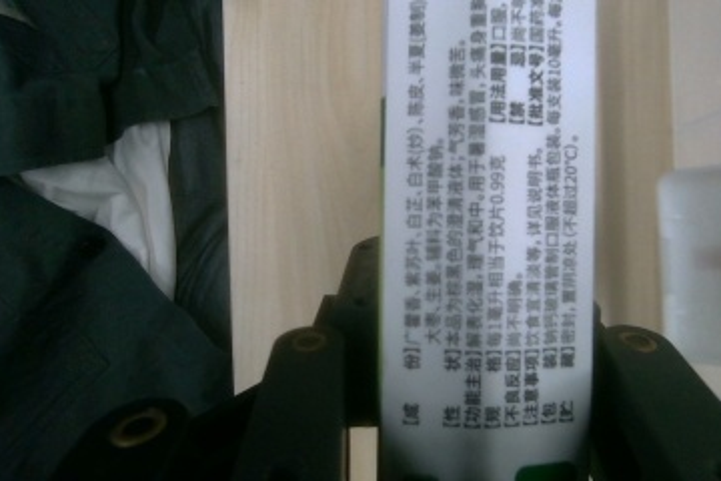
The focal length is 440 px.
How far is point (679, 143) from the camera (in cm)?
21.2
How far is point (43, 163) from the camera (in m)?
0.24
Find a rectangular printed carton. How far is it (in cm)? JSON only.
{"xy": [483, 241], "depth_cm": 6.2}
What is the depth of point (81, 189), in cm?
26.1
